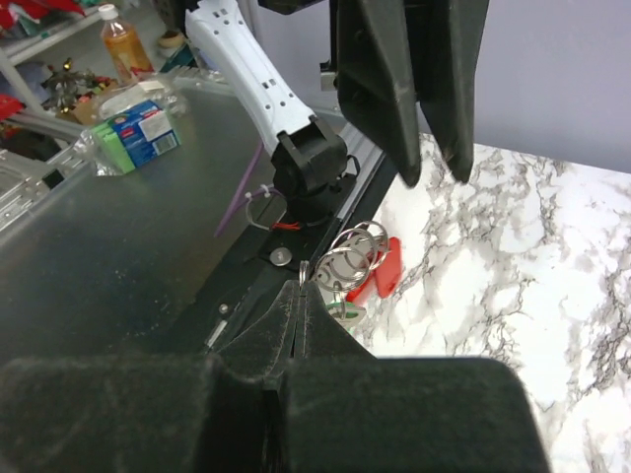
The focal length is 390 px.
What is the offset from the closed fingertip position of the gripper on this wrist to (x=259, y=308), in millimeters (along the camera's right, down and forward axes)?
(-66, 68, 333)

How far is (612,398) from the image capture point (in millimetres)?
378

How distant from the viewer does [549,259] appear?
1.602 ft

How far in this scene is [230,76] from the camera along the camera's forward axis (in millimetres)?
468

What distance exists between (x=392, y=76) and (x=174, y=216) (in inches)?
20.29

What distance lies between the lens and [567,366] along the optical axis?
0.402 m

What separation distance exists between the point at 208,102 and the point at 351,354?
0.836m

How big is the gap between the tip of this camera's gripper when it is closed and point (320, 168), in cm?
32.9

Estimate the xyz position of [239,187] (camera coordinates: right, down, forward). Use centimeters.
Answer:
(-12.8, -8.3, 62.9)

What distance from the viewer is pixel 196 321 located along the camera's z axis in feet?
1.566

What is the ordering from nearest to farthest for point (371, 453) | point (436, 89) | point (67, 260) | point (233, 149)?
point (371, 453)
point (436, 89)
point (67, 260)
point (233, 149)

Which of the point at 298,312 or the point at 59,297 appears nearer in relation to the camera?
the point at 298,312

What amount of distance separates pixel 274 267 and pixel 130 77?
56.6 cm

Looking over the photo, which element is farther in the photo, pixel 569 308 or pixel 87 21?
pixel 87 21

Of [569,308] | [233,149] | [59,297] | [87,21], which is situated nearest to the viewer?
[569,308]

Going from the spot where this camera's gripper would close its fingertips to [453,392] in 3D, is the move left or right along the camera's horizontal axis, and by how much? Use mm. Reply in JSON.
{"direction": "right", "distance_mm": 17}

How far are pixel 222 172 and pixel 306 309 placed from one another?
23.23 inches

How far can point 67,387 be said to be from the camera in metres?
0.033

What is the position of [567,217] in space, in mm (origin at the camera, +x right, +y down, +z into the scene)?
(344, -29, 529)

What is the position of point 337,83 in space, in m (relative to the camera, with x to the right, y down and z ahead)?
(0.010, -0.083, 0.206)

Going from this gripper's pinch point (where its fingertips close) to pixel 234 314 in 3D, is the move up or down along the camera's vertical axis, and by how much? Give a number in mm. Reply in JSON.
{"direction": "down", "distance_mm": 75}

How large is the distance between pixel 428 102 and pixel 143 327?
0.434m

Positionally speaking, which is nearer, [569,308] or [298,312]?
[298,312]

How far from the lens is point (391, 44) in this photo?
0.518 ft

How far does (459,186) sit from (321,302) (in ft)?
1.730

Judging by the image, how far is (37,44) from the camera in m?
1.664

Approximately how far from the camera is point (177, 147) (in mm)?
723
